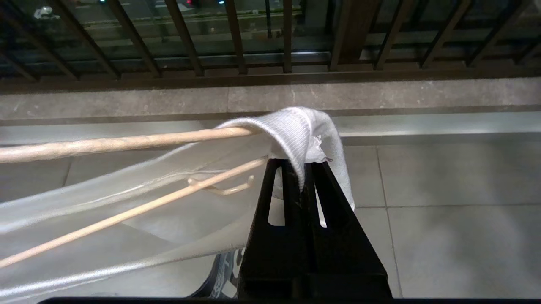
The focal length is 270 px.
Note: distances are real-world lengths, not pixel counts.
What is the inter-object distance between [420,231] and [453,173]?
0.22m

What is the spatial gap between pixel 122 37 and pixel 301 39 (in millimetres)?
464

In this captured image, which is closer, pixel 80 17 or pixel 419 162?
pixel 80 17

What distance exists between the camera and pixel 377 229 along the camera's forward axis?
32.05 inches

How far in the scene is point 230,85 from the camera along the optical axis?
31.22 inches

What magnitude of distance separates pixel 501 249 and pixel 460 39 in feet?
1.93

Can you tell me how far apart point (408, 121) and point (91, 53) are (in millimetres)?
927

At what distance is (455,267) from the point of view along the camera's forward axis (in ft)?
2.47

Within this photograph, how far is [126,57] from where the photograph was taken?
0.76m

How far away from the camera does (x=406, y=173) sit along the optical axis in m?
0.87

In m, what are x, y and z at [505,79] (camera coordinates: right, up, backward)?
(0.603, 0.188, -0.692)

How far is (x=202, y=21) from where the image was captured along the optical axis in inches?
26.16

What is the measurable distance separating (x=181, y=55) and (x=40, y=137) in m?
0.66

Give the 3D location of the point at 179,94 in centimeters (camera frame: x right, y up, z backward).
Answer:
(-26.6, 16.9, -79.3)

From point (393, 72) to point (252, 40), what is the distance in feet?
1.26

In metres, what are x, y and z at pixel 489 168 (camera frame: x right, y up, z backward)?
(0.689, -0.049, -0.850)

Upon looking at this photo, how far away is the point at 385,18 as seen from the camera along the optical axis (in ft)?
2.21

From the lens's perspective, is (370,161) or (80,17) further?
(370,161)

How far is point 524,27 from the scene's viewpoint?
654 millimetres

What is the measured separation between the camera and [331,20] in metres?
0.68
